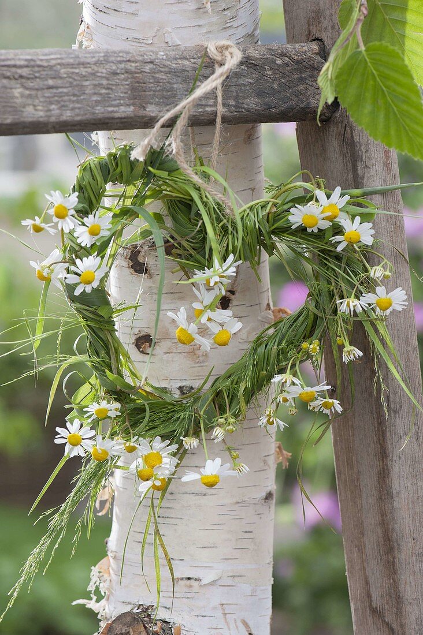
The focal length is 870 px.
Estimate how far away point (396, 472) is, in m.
0.601
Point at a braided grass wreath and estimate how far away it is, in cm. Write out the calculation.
Location: (207, 268)
Edge pixels: (13, 589), (404, 186)
Size in the image = √((404 − 13)² + (589 − 186)²) = 562 px
True size ≈ 35.7 cm
Depth = focal length × true size ÷ size in the image = 870 × 35.7 ÷ 562 = 55.3 cm
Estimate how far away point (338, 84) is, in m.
0.494
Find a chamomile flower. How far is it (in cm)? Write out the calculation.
Location: (210, 473)
Edge pixels: (181, 480), (234, 470)
Size in the image = √((234 − 181)² + (480 − 470)²) = 54 px
True size ≈ 3.4 cm
Depth = focal length × true size ÷ size in the image = 870 × 3.4 ÷ 54 = 54.8 cm
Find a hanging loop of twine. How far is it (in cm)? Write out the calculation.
Location: (185, 107)
Edge pixels: (181, 168), (224, 40)
Size in the image = √((224 − 181)² + (168 − 40)²) = 135 px
True size ≈ 8.0 cm
Depth = focal length × true size ÷ size in the image = 870 × 8.0 ÷ 135 = 51.6 cm
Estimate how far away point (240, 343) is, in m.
0.609
